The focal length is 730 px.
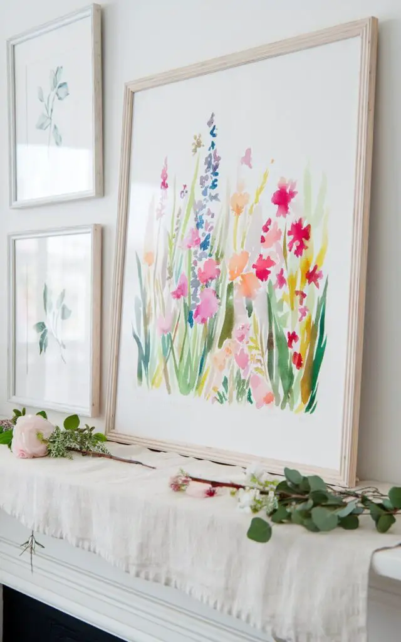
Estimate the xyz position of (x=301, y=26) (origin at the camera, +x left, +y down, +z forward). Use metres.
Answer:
(-0.21, -0.60, 1.48)

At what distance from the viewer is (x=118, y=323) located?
182 cm

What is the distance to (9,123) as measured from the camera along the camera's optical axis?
2.20 meters

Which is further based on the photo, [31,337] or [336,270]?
[31,337]

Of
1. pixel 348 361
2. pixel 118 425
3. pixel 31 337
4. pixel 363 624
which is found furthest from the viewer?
pixel 31 337

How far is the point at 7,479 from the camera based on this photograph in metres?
1.66

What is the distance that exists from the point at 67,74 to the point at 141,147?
387mm

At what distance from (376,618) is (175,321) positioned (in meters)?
0.77

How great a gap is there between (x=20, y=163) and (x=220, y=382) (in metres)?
1.03

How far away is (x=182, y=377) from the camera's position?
1.67 meters

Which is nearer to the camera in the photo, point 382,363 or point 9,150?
point 382,363

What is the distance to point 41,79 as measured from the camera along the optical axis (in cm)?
209

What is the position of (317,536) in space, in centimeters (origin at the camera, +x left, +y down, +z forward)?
(-18, 33, 111)

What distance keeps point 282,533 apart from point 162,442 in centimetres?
61

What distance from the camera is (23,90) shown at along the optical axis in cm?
215

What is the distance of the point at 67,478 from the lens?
4.99 ft

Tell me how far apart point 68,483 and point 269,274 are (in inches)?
23.6

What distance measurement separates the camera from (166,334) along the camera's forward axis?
1.71 meters

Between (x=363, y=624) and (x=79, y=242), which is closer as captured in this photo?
(x=363, y=624)

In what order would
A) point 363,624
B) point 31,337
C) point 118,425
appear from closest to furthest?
point 363,624
point 118,425
point 31,337

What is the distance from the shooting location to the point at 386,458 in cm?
135

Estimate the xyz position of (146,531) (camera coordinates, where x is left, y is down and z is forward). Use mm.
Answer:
(99, 390, 1342)

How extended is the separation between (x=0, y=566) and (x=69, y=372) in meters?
0.62
